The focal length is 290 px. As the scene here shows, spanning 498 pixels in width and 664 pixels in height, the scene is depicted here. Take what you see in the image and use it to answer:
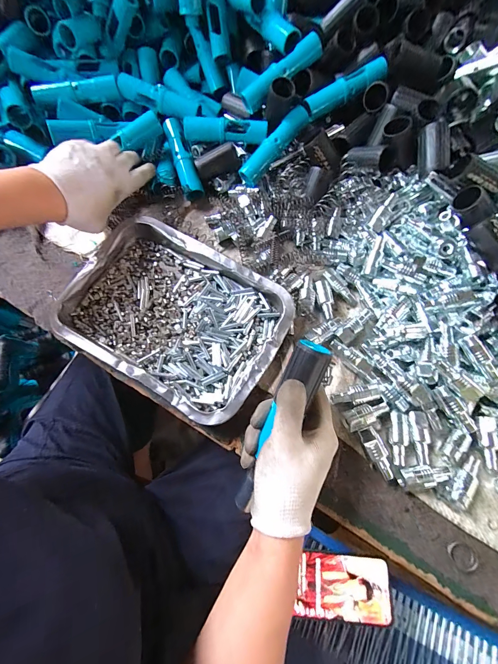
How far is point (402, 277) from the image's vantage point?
0.353 metres

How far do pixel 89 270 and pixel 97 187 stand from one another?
0.327 feet

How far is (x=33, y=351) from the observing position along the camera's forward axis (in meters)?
0.603

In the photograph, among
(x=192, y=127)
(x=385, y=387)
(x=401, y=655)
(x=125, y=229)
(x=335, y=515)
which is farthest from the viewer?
(x=401, y=655)

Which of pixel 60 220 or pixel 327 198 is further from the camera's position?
pixel 327 198

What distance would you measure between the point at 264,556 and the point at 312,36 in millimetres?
599

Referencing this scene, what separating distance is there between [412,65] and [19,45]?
0.574 metres

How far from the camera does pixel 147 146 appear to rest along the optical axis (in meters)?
0.448

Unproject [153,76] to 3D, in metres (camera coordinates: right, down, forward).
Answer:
(-0.162, -0.433, 0.491)

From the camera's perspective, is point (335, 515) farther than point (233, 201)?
No

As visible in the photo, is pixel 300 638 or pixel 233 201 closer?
pixel 233 201

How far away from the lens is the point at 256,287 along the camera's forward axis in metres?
0.364

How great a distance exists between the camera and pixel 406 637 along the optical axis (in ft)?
1.605

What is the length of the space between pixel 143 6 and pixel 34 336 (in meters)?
0.644

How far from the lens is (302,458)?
0.234m

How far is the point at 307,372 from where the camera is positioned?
0.249m

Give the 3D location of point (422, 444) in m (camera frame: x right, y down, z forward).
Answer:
(0.180, 0.117, 0.301)

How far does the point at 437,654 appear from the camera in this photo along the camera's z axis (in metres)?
0.485

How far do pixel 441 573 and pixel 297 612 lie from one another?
214 millimetres

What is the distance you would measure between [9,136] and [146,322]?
1.172 feet

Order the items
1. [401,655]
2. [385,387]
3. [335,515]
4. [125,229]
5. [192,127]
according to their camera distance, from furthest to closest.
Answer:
1. [401,655]
2. [192,127]
3. [125,229]
4. [385,387]
5. [335,515]

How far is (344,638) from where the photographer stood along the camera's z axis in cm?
48.9

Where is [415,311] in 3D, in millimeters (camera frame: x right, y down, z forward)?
(200, -25, 348)
